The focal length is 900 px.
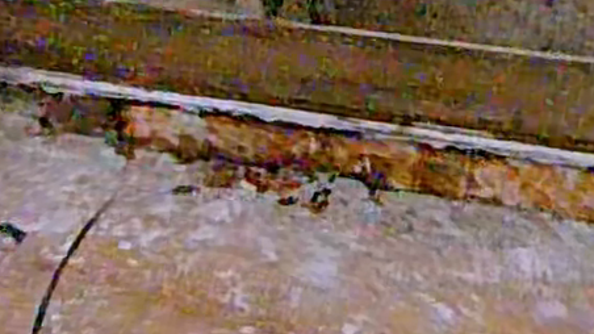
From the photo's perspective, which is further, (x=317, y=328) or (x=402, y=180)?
(x=402, y=180)

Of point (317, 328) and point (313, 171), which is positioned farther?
point (313, 171)

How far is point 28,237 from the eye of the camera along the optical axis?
613 millimetres

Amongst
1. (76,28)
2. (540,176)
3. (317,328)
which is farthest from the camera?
(76,28)

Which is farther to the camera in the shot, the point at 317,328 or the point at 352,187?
the point at 352,187

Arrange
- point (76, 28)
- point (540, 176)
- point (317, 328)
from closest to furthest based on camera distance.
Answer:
point (317, 328) → point (540, 176) → point (76, 28)

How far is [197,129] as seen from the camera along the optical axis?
2.153 ft

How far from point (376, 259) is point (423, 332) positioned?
70 millimetres

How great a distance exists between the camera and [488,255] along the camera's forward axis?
602 millimetres

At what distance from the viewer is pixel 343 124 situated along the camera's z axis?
0.627 metres

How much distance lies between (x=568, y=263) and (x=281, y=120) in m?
0.218

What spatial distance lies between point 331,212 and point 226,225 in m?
0.075

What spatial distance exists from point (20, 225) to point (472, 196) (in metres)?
0.314

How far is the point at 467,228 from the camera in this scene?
0.616 m

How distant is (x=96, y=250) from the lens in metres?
0.609

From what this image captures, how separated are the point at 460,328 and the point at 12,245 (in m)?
0.300

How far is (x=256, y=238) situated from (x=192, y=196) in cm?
6.5

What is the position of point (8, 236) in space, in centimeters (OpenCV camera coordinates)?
(-19.7, 4.7, 61.0)

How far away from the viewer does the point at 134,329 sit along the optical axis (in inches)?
21.88

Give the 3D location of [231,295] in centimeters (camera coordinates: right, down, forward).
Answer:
(-4.2, 8.3, 57.9)

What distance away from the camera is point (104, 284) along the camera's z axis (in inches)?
23.00

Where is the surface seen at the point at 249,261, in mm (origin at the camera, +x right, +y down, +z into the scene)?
(-32, 63, 605)

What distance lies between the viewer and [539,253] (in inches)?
23.76
